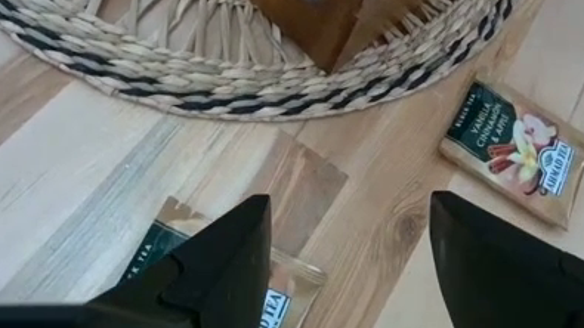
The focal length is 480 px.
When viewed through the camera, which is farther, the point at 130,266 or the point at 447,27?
the point at 447,27

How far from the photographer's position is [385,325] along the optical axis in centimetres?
20.9

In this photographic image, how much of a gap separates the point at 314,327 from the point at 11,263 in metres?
0.122

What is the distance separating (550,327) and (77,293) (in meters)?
0.177

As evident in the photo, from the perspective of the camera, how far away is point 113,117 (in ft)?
0.715

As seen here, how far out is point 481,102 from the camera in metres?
0.253

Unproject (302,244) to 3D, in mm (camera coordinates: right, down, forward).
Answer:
(5, 35, 214)

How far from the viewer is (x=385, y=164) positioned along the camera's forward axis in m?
0.235

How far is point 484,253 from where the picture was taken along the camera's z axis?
7.9 cm

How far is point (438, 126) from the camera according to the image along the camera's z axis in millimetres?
247

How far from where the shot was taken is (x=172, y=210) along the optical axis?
0.685 feet

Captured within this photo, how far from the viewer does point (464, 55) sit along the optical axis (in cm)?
26.2

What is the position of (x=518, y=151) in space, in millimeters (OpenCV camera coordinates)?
(119, -7, 246)

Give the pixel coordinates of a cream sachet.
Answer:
(274,296)

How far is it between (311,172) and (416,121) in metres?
0.064

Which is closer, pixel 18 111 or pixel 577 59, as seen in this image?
pixel 18 111

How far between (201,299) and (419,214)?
7.12 inches

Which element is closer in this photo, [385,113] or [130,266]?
[130,266]
